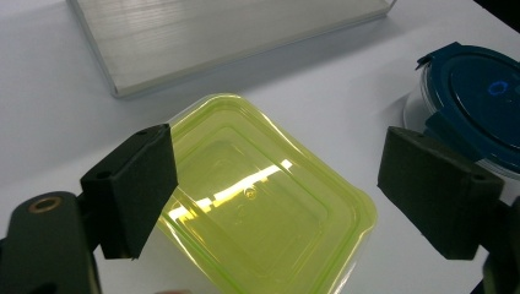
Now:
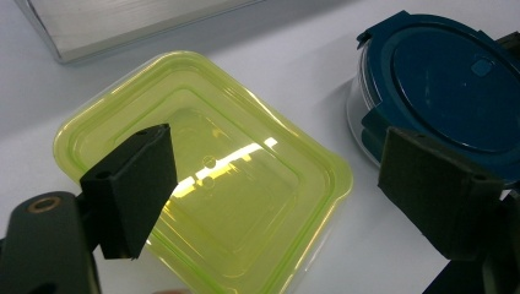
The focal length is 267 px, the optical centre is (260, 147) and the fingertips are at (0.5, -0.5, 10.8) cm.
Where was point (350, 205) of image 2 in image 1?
[373, 238]
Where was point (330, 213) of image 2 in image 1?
[357, 246]
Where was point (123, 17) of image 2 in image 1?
[171, 58]
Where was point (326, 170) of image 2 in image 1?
[353, 206]
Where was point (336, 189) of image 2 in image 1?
[362, 223]
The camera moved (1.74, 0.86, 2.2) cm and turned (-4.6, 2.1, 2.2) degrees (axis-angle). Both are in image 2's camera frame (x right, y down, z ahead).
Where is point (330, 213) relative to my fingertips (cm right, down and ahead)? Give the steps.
Same point in image 1: (357, 246)
Lens distortion: small
Without the rotation = (357, 246) rotated by (4.6, -2.1, -2.2) degrees = (347, 218)
Disparity in x = 347 − 330 = 17 px
Pixels from centre = 347 − 260 = 87 px
Depth = (focal length × move right − pixels from centre × move ahead) / disparity = (267 × 1.74 − 87 × 2.2) / 17 = (464.58 − 191.4) / 17 = 273.18 / 17 = 16.1 cm
Right of the camera = (x − centre x) × depth / focal length = (330 − 260) × 16.1 / 267 = 4.2 cm
Down from the camera = (y − centre y) × depth / focal length = (213 − 147) × 16.1 / 267 = 4.0 cm
From the fingertips = (right, down, depth) − fingertips = (4.2, 4.0, 16.1) − (0.5, -0.5, 10.8) = (3.7, 4.5, 5.3) cm
Would closing now pinch that exact spot? no
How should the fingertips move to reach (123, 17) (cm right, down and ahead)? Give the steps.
Same point in image 1: (171, 58)
Lens distortion: small
Without the rotation = (171, 58) rotated by (4.6, -2.1, -2.2) degrees = (153, 36)
Disparity in x = 153 − 123 = 30 px
Pixels from centre = 153 − 260 = -107 px
Depth = (focal length × move right − pixels from centre × move ahead) / disparity = (267 × 1.74 − (-107) × 2.2) / 30 = (464.58 − (-235.4)) / 30 = 699.98 / 30 = 23.3 cm
Right of the camera ≈ -12.1 cm
Down from the camera ≈ -11.4 cm
From the fingertips = (right, down, depth) − fingertips = (-12.1, -11.4, 23.3) − (0.5, -0.5, 10.8) = (-12.6, -10.9, 12.5) cm
Would closing now pinch that exact spot? no
